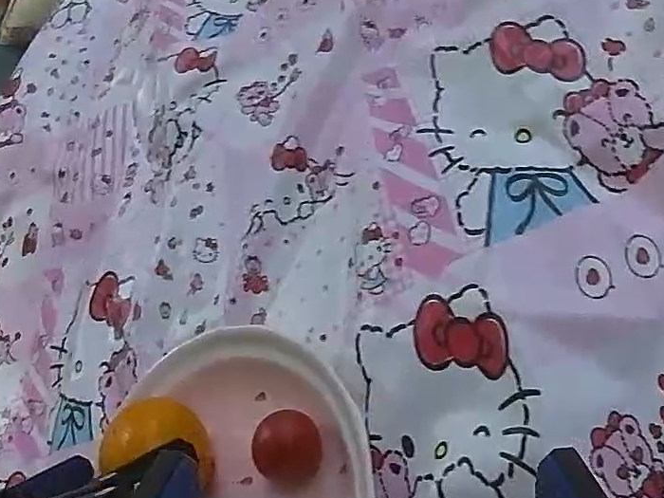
the dark tomato at (287, 441) real width - 3 centimeters.
